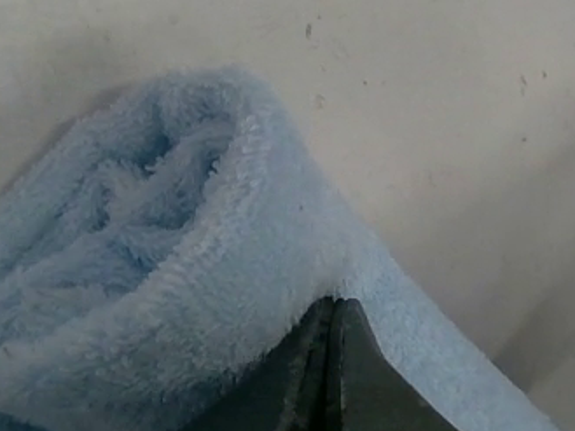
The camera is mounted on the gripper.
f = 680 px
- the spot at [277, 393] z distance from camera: 9.4 cm.
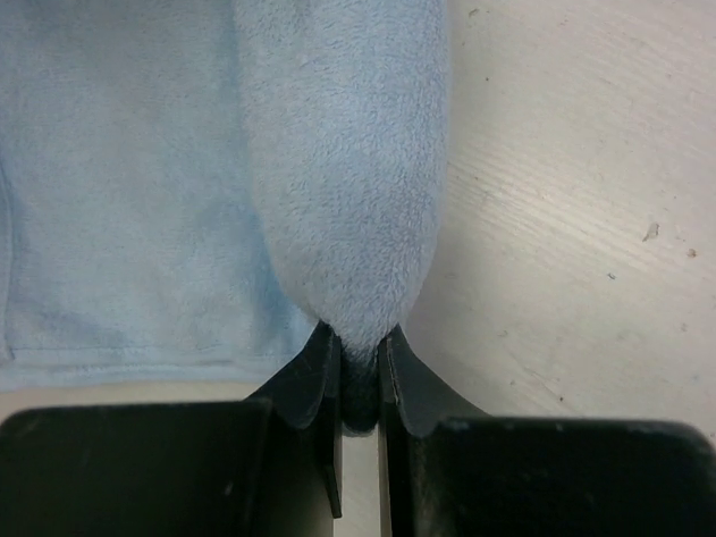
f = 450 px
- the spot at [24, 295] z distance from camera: 19.5 cm.
